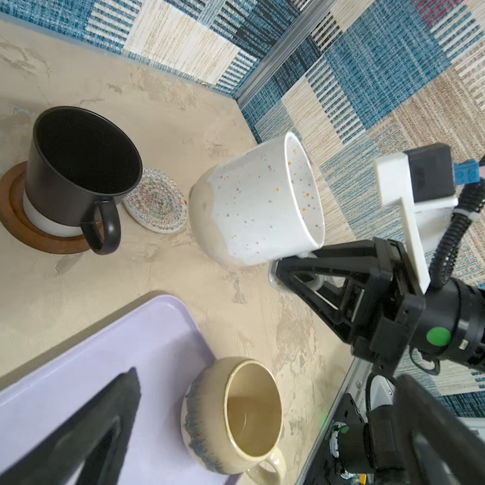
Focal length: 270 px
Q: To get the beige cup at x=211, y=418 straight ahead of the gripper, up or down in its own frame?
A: The gripper should go down.
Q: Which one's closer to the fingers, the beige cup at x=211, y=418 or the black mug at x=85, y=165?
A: Closer one's the beige cup.
